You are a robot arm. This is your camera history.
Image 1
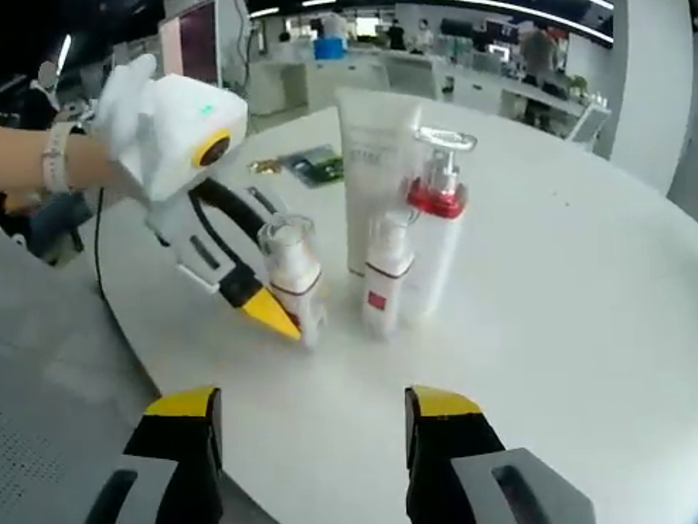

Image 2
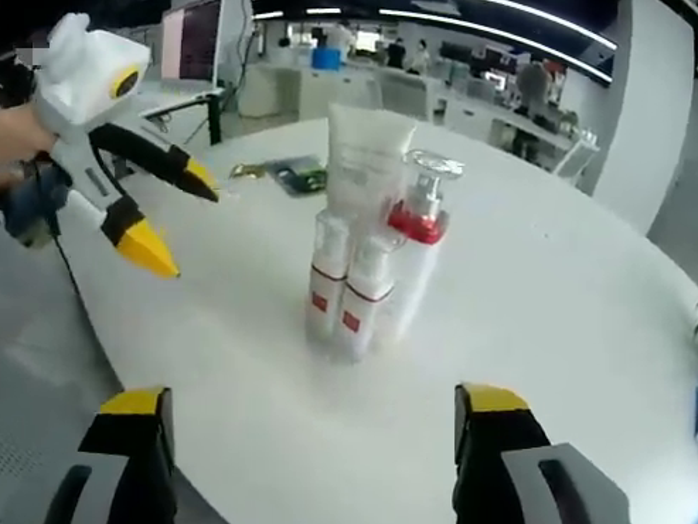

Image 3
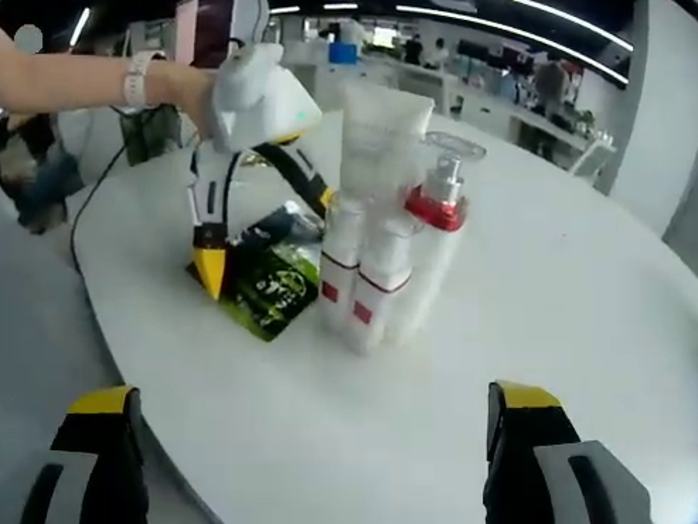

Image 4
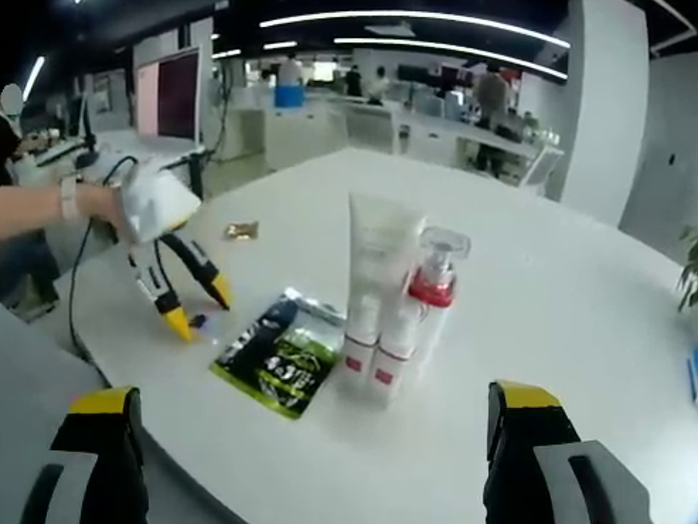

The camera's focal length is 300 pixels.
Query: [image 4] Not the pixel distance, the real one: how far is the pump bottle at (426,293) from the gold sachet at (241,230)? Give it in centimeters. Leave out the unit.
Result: 42.3
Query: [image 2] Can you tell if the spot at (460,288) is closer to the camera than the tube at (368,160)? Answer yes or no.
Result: No.
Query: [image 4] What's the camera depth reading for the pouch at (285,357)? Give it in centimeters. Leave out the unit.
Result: 30.9
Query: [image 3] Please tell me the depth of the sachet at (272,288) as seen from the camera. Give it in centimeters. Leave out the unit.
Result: 26.5
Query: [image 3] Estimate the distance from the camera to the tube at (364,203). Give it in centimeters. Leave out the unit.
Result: 18.2
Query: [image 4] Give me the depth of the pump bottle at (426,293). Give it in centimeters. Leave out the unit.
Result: 22.1
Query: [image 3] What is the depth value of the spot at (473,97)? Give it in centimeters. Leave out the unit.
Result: 195.9
